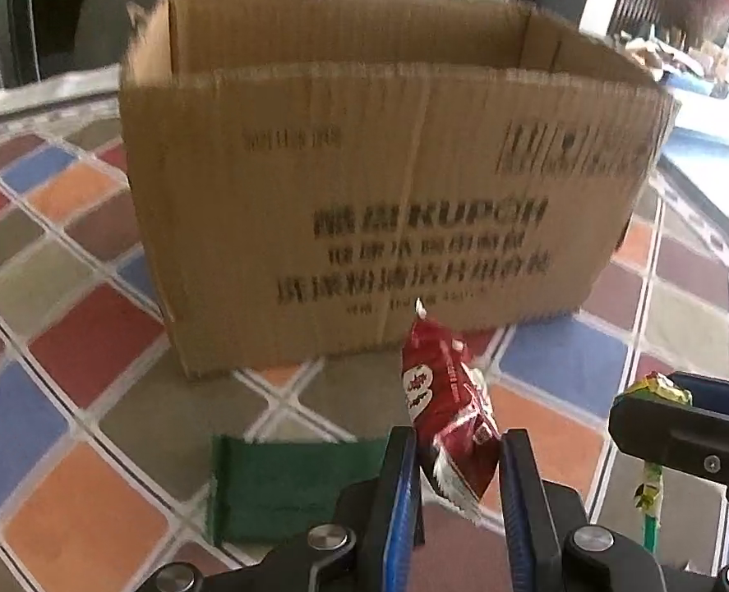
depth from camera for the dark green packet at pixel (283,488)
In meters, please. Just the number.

0.196

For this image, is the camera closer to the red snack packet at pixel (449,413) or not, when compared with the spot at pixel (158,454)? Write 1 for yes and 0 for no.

1

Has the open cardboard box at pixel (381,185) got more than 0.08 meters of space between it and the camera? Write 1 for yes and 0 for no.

1

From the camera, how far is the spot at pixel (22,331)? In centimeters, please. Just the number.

25.5

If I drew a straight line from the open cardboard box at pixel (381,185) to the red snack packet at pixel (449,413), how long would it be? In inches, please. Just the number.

3.9

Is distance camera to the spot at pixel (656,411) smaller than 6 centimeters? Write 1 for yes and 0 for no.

0

